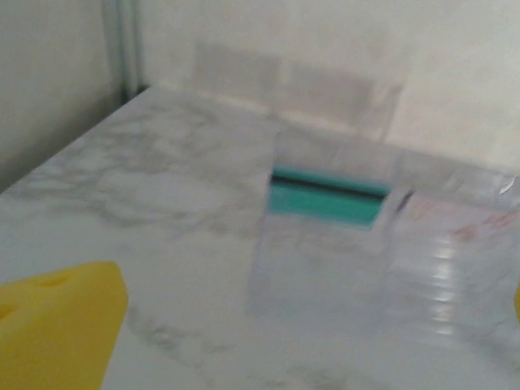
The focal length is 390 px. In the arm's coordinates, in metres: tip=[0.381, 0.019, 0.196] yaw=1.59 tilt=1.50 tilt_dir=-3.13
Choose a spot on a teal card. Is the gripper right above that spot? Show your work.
Teal card: pixel (328, 197)
Spot straight below the gripper: below the image
Error right in the image ≈ 0.023 m
Error up in the image ≈ 0.166 m
Image right, in the arm's axes = (cos(yaw), sin(yaw)) = (cos(1.59), sin(1.59)) = (-0.019, 1.000)
Image up, in the arm's axes = (-sin(yaw), cos(yaw)) = (-1.000, -0.019)
Move = error right × image right + error up × image up = 0.023 × (-0.019, 1.000) + 0.166 × (-1.000, -0.019) = (-0.166, 0.020) m
New position = tip + move = (0.381, 0.019) + (-0.166, 0.020) = (0.215, 0.039) m
Length of the move = √((-0.166)² + 0.020²) = 0.167 m
Lined up (within 0.02 m)? 0.167 ≥ 0.02, so no
